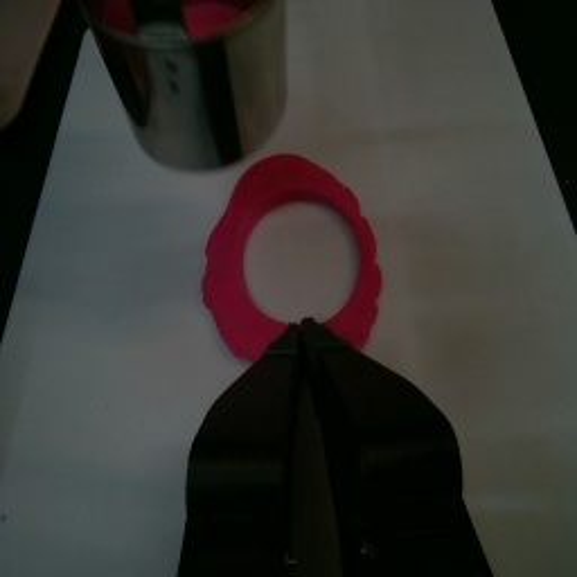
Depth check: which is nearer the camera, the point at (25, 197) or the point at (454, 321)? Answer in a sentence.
Of the point at (25, 197) and the point at (454, 321), the lower depth value goes to the point at (454, 321).
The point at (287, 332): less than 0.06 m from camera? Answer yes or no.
no
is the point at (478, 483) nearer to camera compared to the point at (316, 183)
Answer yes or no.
yes
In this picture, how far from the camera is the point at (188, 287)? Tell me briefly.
The point at (188, 287) sits 0.162 m from the camera.
